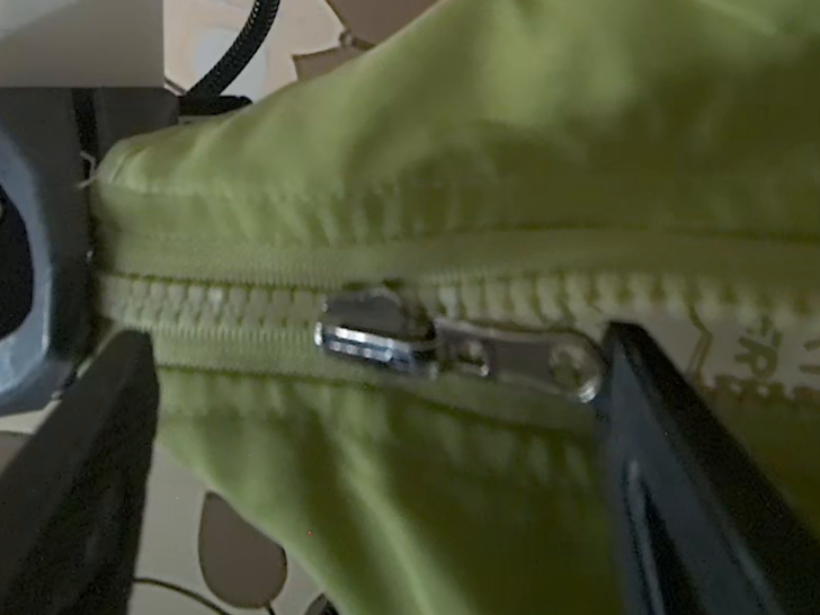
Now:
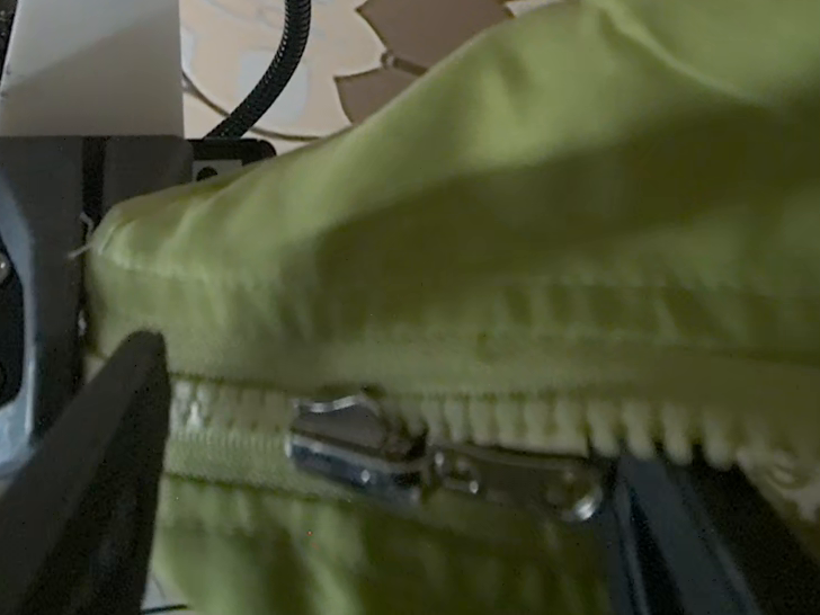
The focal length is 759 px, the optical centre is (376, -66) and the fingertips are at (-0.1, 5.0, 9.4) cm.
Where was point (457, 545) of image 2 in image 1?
[472, 420]
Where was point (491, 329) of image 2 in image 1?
[505, 225]
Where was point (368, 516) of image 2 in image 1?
[392, 395]
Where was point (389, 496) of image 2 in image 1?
[410, 372]
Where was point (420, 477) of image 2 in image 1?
[436, 355]
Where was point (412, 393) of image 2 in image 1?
[431, 283]
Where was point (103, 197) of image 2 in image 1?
[99, 139]
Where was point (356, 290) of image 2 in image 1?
[377, 196]
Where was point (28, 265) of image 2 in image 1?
[32, 198]
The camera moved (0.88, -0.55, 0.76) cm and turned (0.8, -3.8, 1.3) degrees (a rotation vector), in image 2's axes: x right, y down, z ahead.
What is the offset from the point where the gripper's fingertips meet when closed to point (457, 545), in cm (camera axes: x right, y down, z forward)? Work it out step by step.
In image 1: (472, 420)
Lens distortion: small
With the camera's turn undone = (472, 420) rotated by (-0.8, 3.8, -1.3) degrees = (536, 438)
Parallax in y = 438 - 545 = -107 px
Pixels from centre = 438 - (-66) = 504 px
Depth = (focal length × move down - pixels from centre × move ahead) / parallax = (759 × (-0.55) - 504 × 0.76) / (-107) = (-417.45 - 383.04) / (-107) = -800.49 / (-107) = 7.5 cm
Right of the camera ≈ 0.8 cm
Down from the camera ≈ 5.7 cm
Offset = (right, down, depth) - fingertips = (0.8, 5.7, 7.5) - (-0.1, 5.0, 9.4) = (0.9, 0.7, -1.9) cm
Between the fingers? yes
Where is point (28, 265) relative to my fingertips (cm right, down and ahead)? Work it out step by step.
In image 1: (32, 198)
Lens distortion: small
With the camera's turn undone = (32, 198) rotated by (-0.8, 3.8, -1.3) degrees = (95, 210)
Parallax in x = 95 - 28 = 67 px
Pixels from centre = 95 - 376 = -281 px
Depth = (focal length × move right - pixels from centre × move ahead) / parallax = (759 × 0.88 - (-281) × 0.76) / 67 = (667.92 - (-213.56)) / 67 = 881.48 / 67 = 13.2 cm
Right of the camera ≈ -6.1 cm
Down from the camera ≈ 5.4 cm
Offset = (right, down, depth) - fingertips = (-6.1, 5.4, 13.2) - (-0.1, 5.0, 9.4) = (-6.0, 0.4, 3.8) cm
Between the fingers? no
